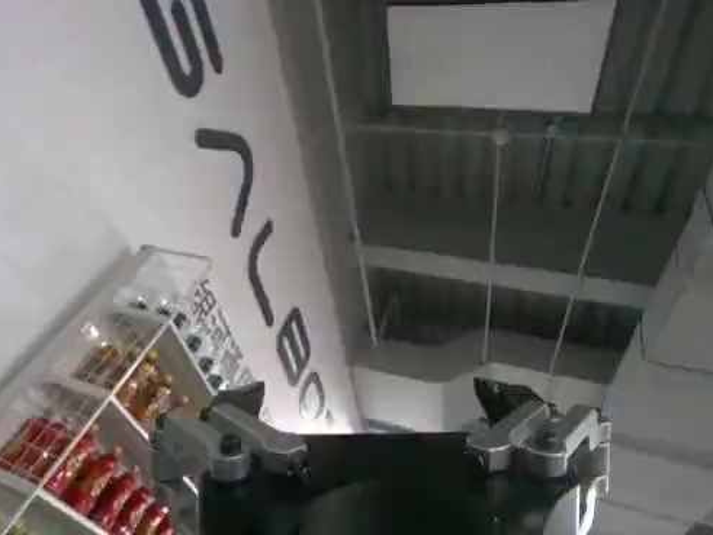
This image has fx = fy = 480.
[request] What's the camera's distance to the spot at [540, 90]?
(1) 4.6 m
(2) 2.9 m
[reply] (2)
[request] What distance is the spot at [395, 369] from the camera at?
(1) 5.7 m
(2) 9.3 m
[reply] (1)
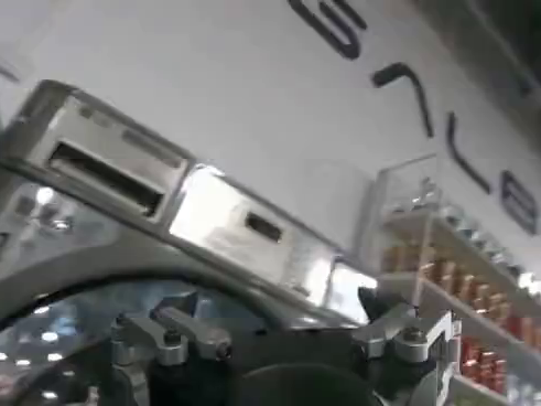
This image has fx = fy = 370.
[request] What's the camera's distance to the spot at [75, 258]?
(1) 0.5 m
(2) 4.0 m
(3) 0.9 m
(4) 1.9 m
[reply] (1)
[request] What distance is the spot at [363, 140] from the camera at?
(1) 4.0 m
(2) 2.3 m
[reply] (2)
